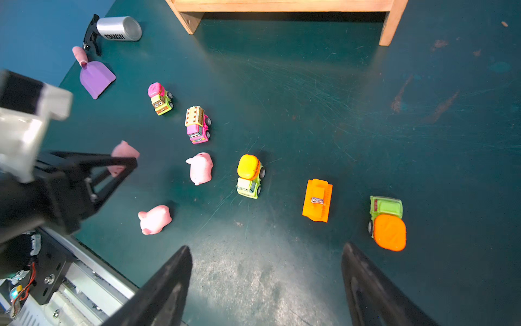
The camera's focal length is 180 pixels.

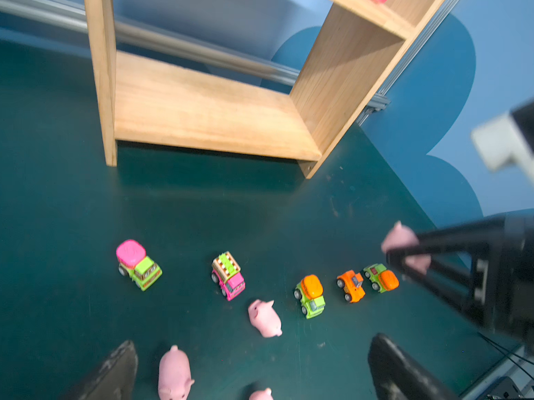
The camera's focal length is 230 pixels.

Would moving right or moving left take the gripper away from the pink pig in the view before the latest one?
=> right
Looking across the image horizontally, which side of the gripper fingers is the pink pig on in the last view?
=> left
